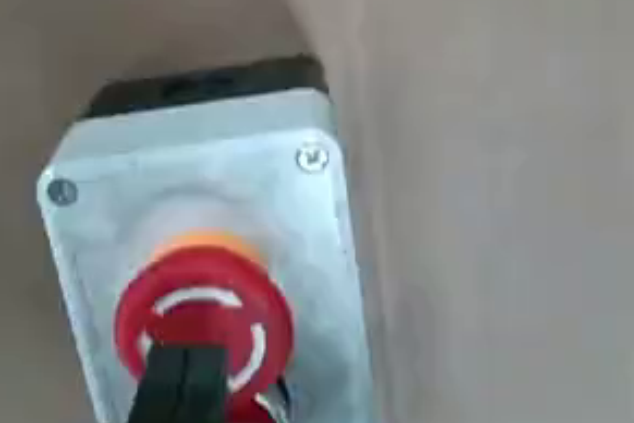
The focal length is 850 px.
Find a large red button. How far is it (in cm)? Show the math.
Pixel: (201, 295)
Edge pixels: (127, 290), (288, 356)
Apparent size = √((288 − 127)² + (356 − 290)²) = 174 px
Physical size ≈ 3.8 cm
Distance = focal length × physical size / apparent size = 850 × 3.8 / 174 = 18.6 cm
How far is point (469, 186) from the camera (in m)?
0.264
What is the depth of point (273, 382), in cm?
18.9
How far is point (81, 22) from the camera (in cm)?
25.2
